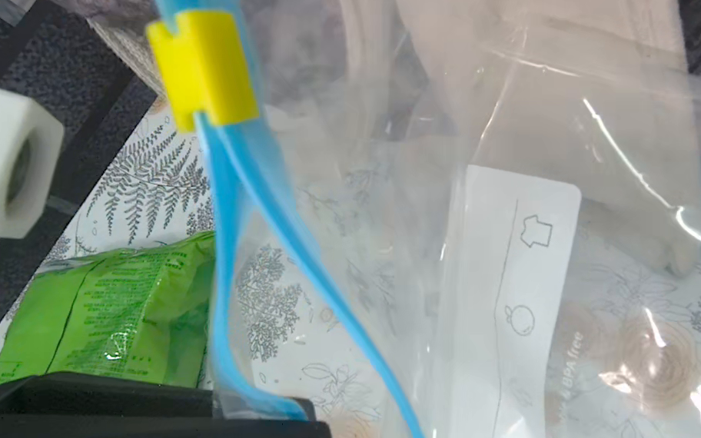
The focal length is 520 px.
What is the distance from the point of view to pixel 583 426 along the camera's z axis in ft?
0.780

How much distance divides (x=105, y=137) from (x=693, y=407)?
0.538 meters

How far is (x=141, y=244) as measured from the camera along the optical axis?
1.492 feet

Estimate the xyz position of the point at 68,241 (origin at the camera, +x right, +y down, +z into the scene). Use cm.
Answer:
(-24.9, 1.8, 51.1)

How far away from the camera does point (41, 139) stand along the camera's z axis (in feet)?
0.449

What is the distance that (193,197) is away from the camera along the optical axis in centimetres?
44.5

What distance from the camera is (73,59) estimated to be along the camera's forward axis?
1.648 feet

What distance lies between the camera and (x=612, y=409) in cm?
23.4

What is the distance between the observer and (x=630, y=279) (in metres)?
0.245

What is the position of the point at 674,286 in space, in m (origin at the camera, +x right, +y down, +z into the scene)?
(0.161, 0.031, 0.236)

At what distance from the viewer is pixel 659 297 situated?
0.238 m

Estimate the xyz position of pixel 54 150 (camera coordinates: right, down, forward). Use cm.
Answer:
(-7.4, -1.7, 14.5)

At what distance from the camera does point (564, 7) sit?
0.168 m

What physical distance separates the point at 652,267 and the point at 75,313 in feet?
1.143

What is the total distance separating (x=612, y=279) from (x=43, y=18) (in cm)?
48.7
